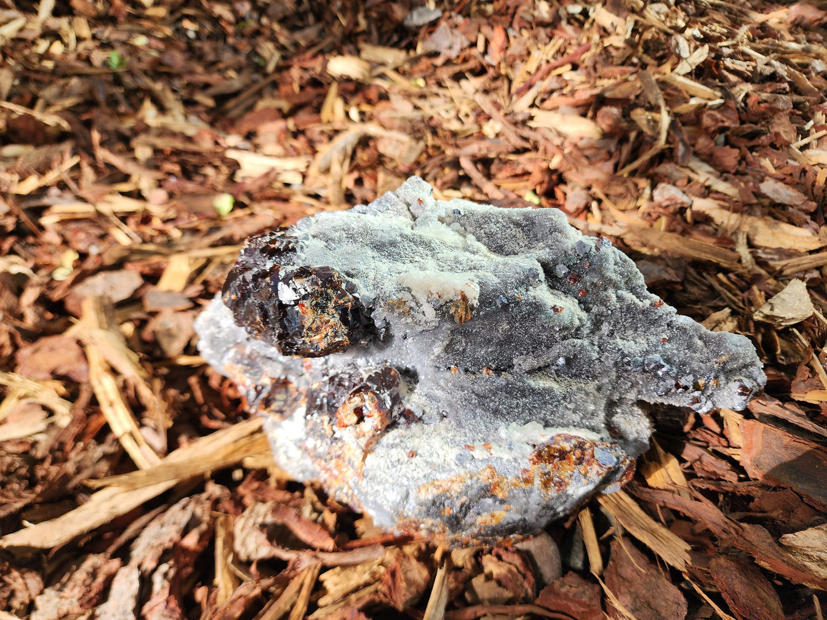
Estimate the actual length of the druzy quartz crust. ~0.201 m
What does the druzy quartz crust measure across? ~0.119 m
How far does the camera sit from the dark red garnet crystal at (293,300)? ~0.192 m
